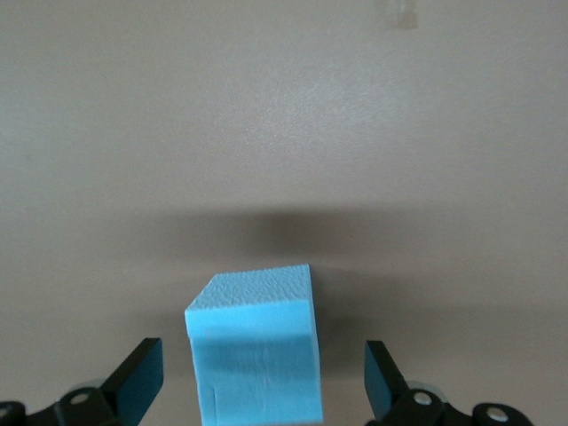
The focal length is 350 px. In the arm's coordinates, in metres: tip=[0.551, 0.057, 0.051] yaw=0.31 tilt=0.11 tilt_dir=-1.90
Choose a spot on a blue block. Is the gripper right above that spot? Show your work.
Blue block: pixel (255, 355)
Going straight down, the gripper lands at: (265, 346)
Gap right in the image ≈ -0.002 m
Gap up in the image ≈ 0.005 m (measured parallel to the ground, though from here the point appears below the landing spot)
Image right, in the arm's axes = (cos(yaw), sin(yaw)) = (cos(0.31), sin(0.31)) = (0.952, 0.305)
Image up, in the arm's axes = (-sin(yaw), cos(yaw)) = (-0.305, 0.952)
Move = gap right · image right + gap up · image up = -0.002 · (0.952, 0.305) + 0.005 · (-0.305, 0.952) = (-0.003, 0.004) m
Goal = tip + move = (0.551, 0.057) + (-0.003, 0.004) = (0.548, 0.061) m
Distance to move = √((-0.003)² + 0.004²) = 0.005 m
Lined up (within 0.02 m)? 0.005 < 0.02, so yes
